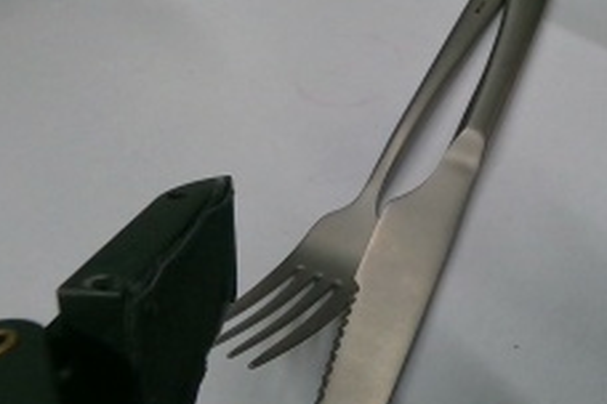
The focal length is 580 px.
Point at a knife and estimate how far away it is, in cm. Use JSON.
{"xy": [419, 219], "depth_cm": 16.5}
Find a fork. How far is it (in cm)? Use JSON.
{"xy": [310, 280], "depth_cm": 15.5}
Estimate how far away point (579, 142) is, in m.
0.177
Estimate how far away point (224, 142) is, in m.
0.193
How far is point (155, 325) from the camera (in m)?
0.064
